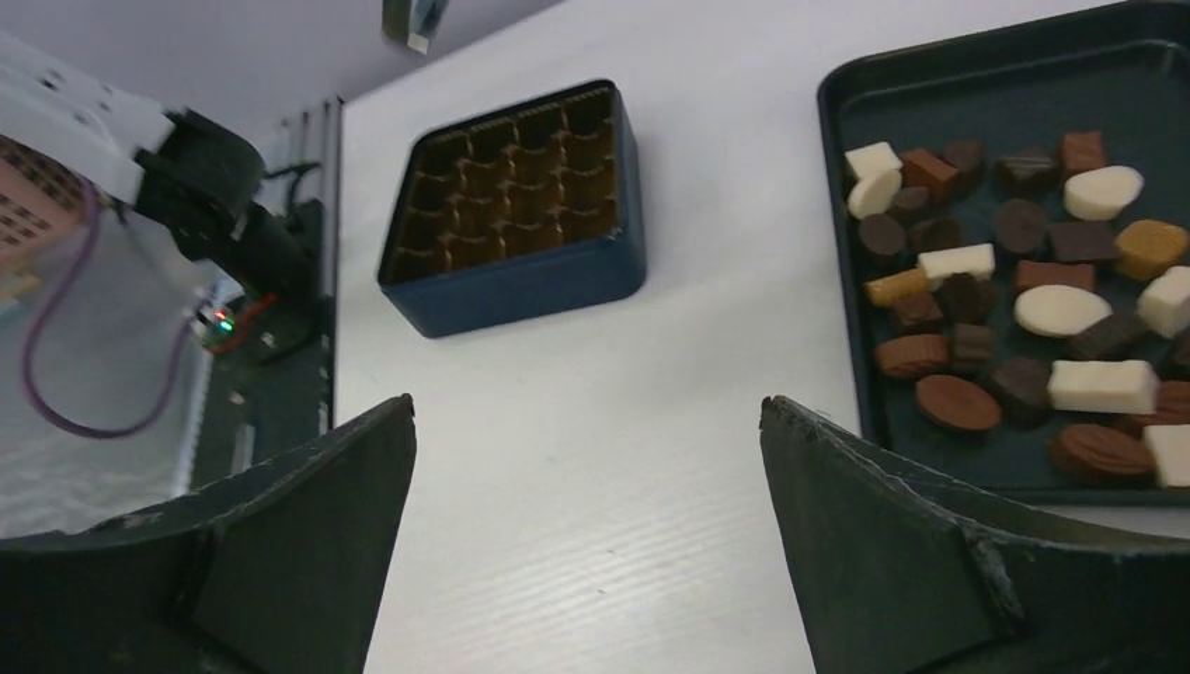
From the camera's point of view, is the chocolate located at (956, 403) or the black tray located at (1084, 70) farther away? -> the black tray
